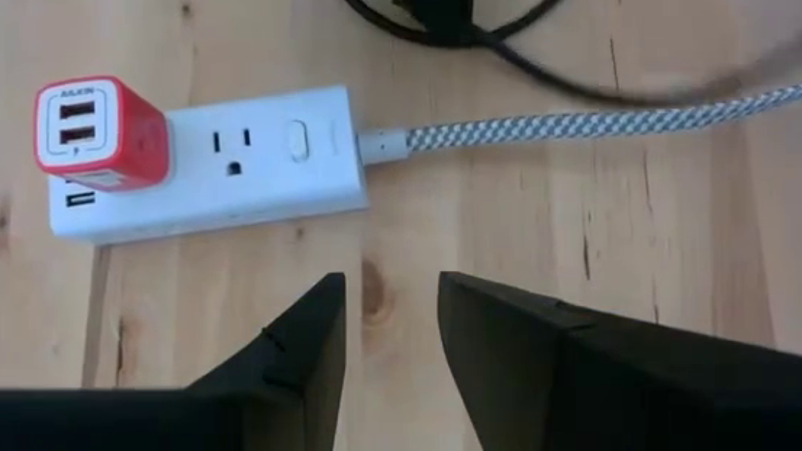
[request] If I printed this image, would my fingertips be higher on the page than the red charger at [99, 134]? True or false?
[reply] false
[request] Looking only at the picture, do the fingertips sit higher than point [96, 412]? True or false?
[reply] true
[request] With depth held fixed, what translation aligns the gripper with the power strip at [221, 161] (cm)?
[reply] left by 6.1 cm / up by 0.8 cm
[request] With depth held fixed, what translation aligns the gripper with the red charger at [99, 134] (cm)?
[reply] left by 9.1 cm / up by 2.5 cm
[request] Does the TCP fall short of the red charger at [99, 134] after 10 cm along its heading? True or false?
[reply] false
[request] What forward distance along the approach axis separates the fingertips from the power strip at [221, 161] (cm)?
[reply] 8.6 cm
